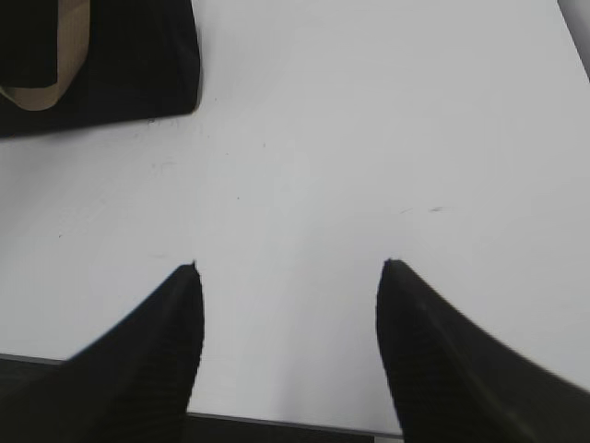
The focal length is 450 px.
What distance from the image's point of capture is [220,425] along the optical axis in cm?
29.9

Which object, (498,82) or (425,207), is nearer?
(425,207)

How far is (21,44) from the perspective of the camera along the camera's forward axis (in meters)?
0.380

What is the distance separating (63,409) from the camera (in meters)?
0.061

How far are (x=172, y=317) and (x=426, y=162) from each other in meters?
0.358

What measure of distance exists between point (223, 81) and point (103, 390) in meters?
0.444

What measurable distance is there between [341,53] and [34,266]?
1.188 ft

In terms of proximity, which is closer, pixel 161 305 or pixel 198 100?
pixel 161 305

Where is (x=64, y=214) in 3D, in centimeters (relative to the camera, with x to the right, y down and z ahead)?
(-19.9, 0.8, 38.8)

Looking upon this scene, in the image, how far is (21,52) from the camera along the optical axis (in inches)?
15.08

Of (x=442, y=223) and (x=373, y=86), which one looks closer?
(x=442, y=223)

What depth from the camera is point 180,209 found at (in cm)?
39.0

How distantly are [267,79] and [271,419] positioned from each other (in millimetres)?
327

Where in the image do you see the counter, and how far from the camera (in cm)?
[369, 138], 43.1 cm

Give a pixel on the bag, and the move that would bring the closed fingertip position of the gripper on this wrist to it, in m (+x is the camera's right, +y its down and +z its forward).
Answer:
[138, 55], offset (-0.139, -0.157, 0.282)

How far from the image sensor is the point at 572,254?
362mm

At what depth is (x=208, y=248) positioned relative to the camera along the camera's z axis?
36.9 centimetres

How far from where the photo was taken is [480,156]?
41.8 centimetres

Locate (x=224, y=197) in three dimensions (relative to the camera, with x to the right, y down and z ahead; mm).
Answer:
(-64, -6, 396)
